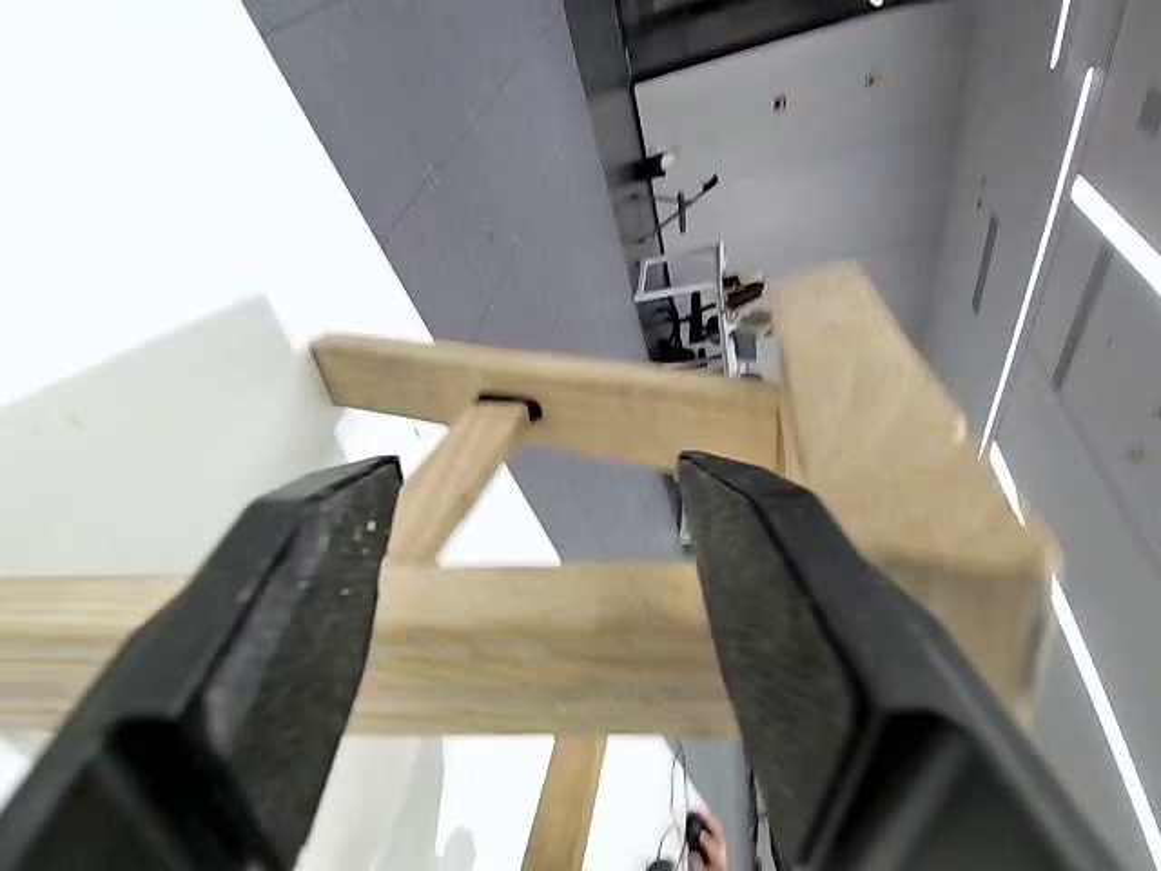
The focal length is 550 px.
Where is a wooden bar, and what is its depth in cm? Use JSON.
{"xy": [626, 412], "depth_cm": 19.5}
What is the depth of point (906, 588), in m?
0.07
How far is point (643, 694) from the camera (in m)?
0.09
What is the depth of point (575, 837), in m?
0.25
